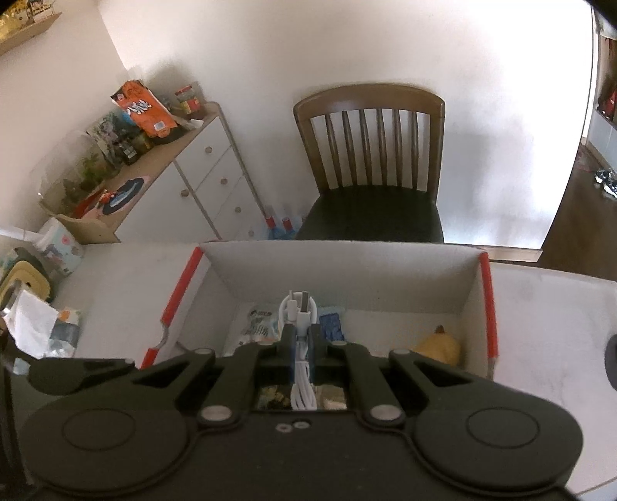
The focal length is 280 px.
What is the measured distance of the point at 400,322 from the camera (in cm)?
29.6

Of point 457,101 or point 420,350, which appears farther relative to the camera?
point 457,101

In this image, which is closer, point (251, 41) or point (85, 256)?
point (85, 256)

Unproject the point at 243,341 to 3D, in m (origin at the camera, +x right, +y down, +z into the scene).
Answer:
(-0.069, 0.091, 0.325)

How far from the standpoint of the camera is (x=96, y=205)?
0.638 metres

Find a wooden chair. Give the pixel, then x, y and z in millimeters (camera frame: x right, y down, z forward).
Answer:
(370, 154), at (229, -364, 893)

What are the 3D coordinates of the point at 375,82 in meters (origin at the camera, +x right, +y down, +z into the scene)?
(0.219, -0.541, 0.713)

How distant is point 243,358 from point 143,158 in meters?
0.952

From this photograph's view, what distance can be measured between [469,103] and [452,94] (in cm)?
5.9

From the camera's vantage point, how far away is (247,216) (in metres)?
1.135

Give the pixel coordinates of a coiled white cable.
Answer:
(303, 385)

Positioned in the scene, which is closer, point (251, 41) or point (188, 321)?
point (188, 321)

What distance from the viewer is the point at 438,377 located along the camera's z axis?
7.2 centimetres

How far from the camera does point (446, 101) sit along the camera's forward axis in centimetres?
68.9

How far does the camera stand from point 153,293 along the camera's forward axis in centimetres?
42.2

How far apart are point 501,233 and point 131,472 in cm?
133.1

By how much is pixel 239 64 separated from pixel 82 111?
570 mm

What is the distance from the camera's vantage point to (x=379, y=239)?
808 mm

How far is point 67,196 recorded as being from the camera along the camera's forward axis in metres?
0.607
